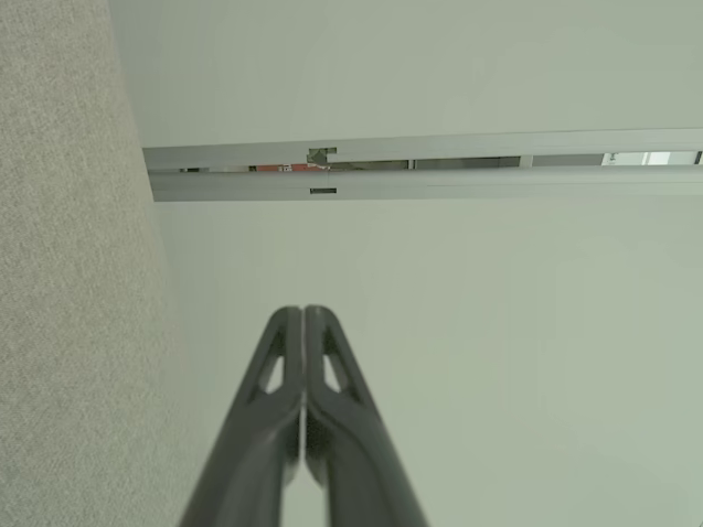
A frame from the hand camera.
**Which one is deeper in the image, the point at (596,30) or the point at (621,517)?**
The point at (621,517).

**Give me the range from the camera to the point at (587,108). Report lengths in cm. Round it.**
69 centimetres.

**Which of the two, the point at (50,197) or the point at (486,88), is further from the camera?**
The point at (486,88).

